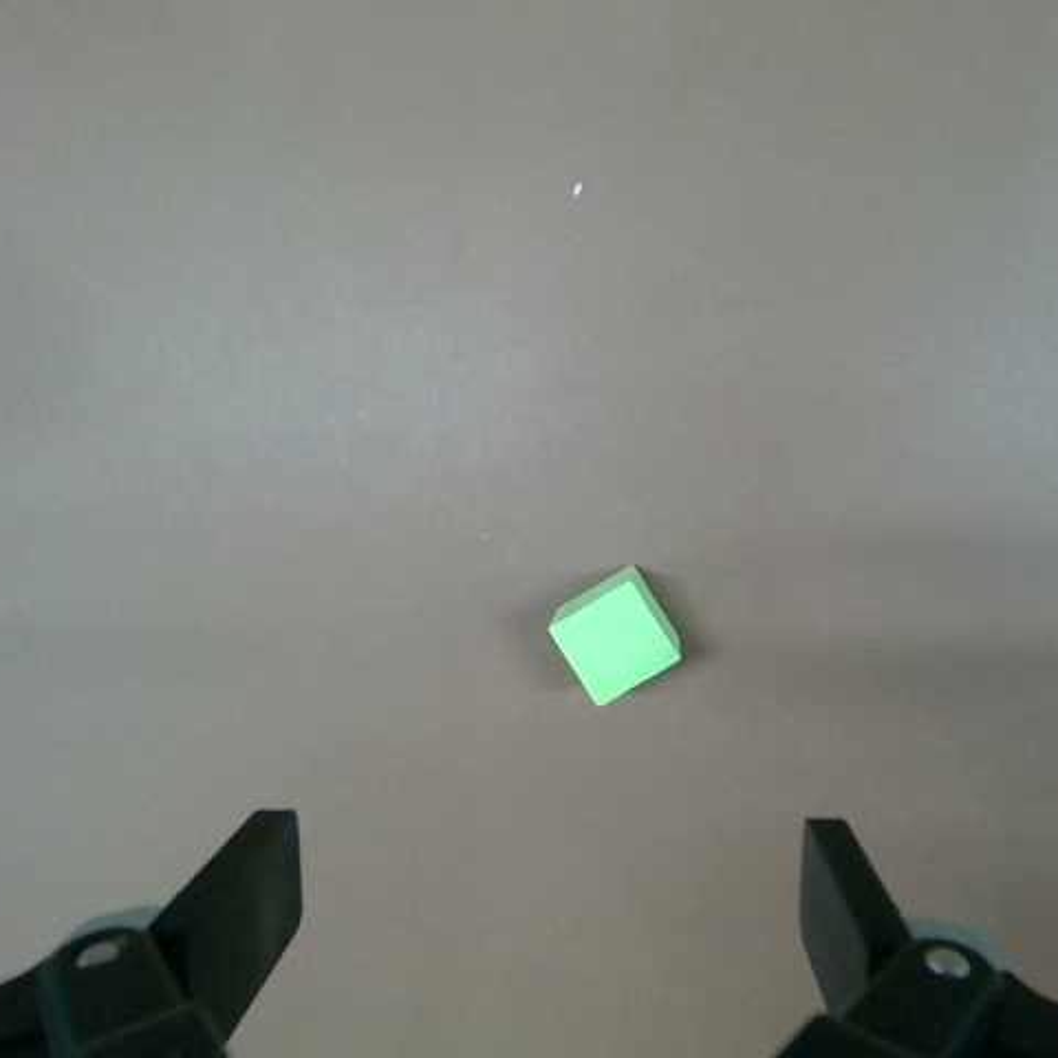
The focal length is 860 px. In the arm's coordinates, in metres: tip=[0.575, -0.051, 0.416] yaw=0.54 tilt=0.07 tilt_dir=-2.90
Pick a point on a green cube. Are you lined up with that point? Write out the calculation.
Green cube: pixel (616, 638)
Where the gripper would land: (627, 598)
Error right in the image ≈ -0.008 m
Error up in the image ≈ -0.025 m
Image right, in the arm's axes = (cos(yaw), sin(yaw)) = (cos(0.54), sin(0.54)) = (0.858, 0.514)
Image up, in the arm's axes = (-sin(yaw), cos(yaw)) = (-0.514, 0.858)
Move = error right × image right + error up × image up = -0.008 × (0.858, 0.514) + (-0.025) × (-0.514, 0.858) = (0.006, -0.026) m
Target = tip + move = (0.575, -0.051) + (0.006, -0.026) = (0.581, -0.077) m
Length of the move = √(0.006² + (-0.026)²) = 0.027 m
Lined up (within 0.02 m)? 0.027 ≥ 0.02, so no
